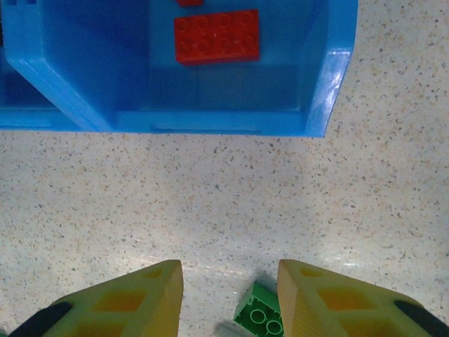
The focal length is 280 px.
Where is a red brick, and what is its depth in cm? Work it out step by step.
Pixel: (216, 36)
Edge pixels: (174, 41), (258, 34)
Apparent size = √((258 − 174)² + (41 − 34)²) = 84 px
True size ≈ 6.2 cm
Depth = focal length × true size ÷ apparent size = 280 × 6.2 ÷ 84 = 20.7 cm
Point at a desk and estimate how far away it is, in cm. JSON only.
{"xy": [210, 203], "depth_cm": 24.6}
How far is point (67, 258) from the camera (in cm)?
28.5
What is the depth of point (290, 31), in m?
0.209
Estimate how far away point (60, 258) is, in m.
0.286
